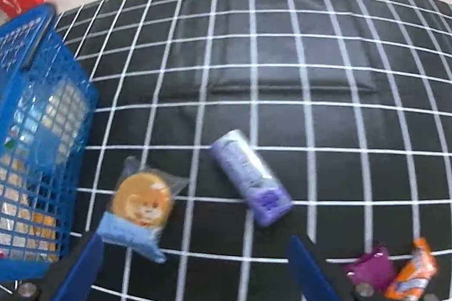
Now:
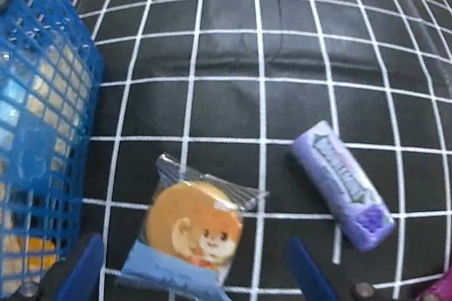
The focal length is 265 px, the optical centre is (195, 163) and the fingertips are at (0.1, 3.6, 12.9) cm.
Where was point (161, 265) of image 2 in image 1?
[118, 226]
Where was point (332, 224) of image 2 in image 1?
[244, 206]
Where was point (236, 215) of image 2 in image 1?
[163, 191]
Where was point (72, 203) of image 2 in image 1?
[69, 188]
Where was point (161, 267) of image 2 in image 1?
[118, 227]
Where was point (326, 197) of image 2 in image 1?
[236, 185]
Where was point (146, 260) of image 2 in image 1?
[109, 223]
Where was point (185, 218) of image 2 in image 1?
[133, 194]
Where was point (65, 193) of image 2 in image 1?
[65, 181]
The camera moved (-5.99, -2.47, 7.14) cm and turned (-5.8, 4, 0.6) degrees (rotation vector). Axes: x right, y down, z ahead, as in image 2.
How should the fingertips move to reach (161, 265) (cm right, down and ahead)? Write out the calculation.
Match in image 1: (118, 226)
Lens distortion: small
Without the rotation = (118, 226) rotated by (5.8, -4, -0.6) degrees = (100, 200)
Shift in y = 200 - 265 = -65 px
Pixels from centre = 200 - 163 = 37 px
Depth = (focal length * move down - pixels from centre * move ahead) / shift = (265 * (-2.47) - 37 * 7.14) / (-65) = (-654.55 - 264.18) / (-65) = -918.73 / (-65) = 14.1 cm
Right of the camera ~ -1.9 cm
Down from the camera ~ 5.7 cm
Offset = (right, down, depth) - fingertips = (-1.9, 5.7, 14.1) - (0.1, 3.6, 12.9) = (-2.0, 2.1, 1.2) cm
Would closing now pinch that exact spot? no
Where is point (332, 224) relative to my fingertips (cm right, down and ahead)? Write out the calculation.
Match in image 1: (244, 206)
Lens distortion: too large to triangulate
Depth by eye ~ 14.7 cm
Right of the camera ~ 8.6 cm
Down from the camera ~ 3.8 cm
Offset = (right, down, depth) - fingertips = (8.6, 3.8, 14.7) - (0.1, 3.6, 12.9) = (8.5, 0.2, 1.8) cm
Would closing now pinch that exact spot? no
